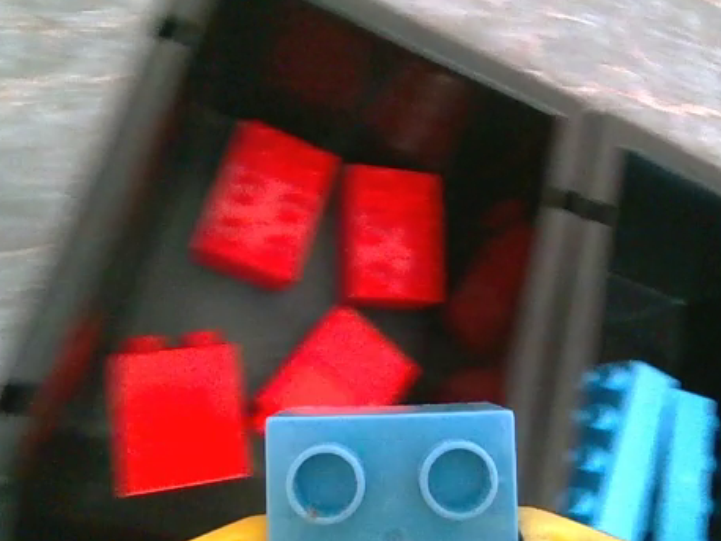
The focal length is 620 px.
Horizontally in the image, is the red lego near (x=263, y=213) on the left or the right of the blue lego near (x=395, y=532)?
Left.
From the red lego near (x=263, y=213), is the blue brick near (x=685, y=488) down or up in the frame?
Down.
in the image, relative to the red lego near (x=263, y=213), is the blue brick near (x=685, y=488) left or right?
Right.
Camera-relative depth: does the blue lego near (x=395, y=532) move closer or farther to get to the blue brick near (x=685, y=488)?
Farther.
If the red lego near (x=263, y=213) stays put, does the blue lego near (x=395, y=532) need a nudge closer to the camera or farther from the camera to meet it?
Farther.
